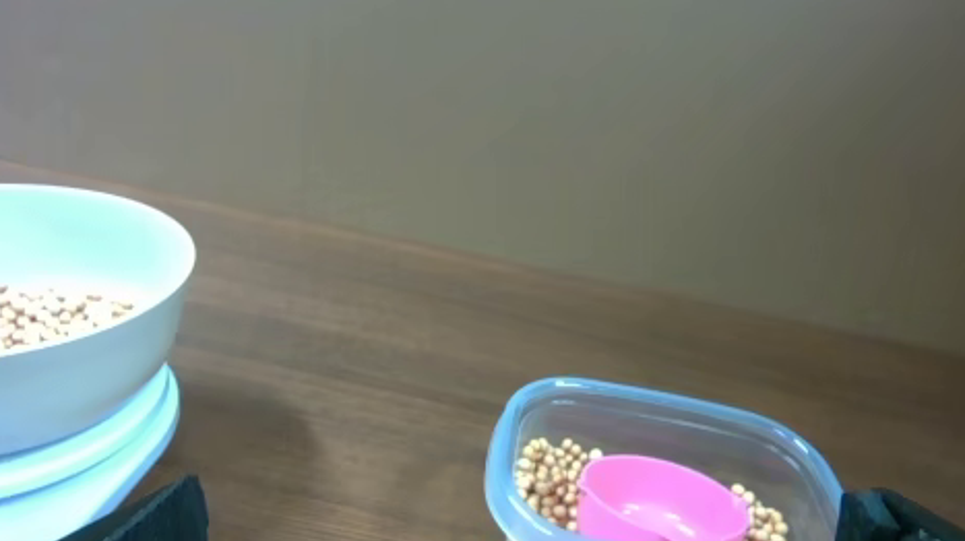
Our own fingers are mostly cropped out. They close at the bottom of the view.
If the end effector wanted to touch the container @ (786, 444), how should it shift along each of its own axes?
125 millimetres right, 145 millimetres down, 197 millimetres forward.

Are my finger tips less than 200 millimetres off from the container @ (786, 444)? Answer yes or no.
No.

